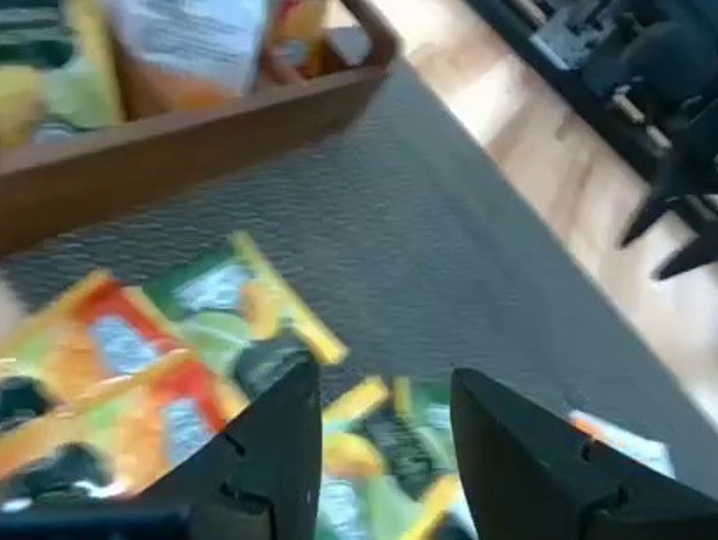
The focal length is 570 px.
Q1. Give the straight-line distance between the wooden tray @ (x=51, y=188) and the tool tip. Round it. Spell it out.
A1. six inches

